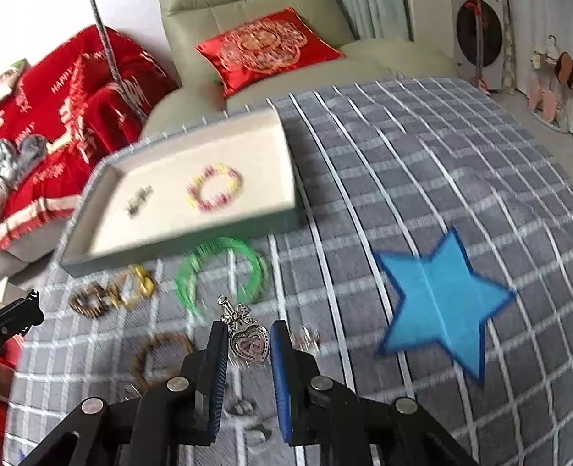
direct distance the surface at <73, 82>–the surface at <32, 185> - 478mm
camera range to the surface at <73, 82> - 750mm
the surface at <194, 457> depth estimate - 143mm
